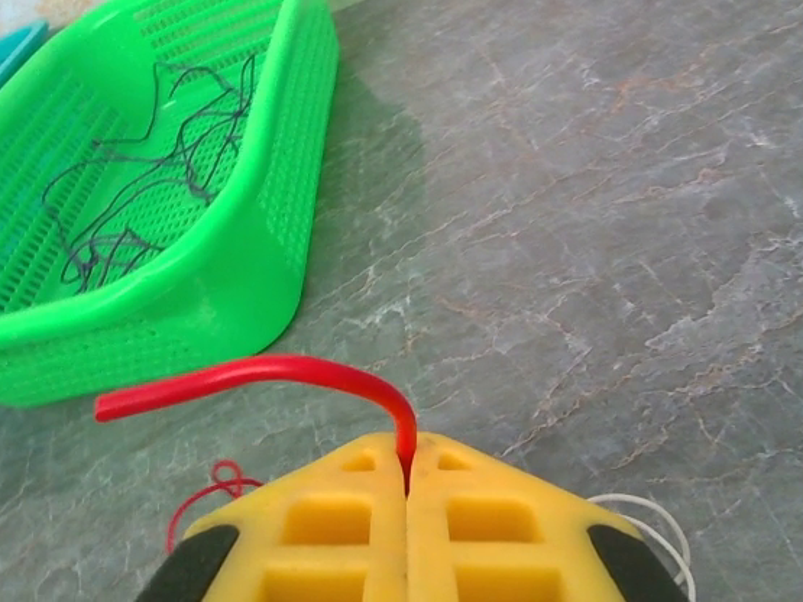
Forward distance along the tool axis, fingertips to the green basket located at (31, 337)? Answer in mm. Leave out the unit. 102
lateral delta fingertips to the green basket located at (31, 337)
Answer in mm. left 140
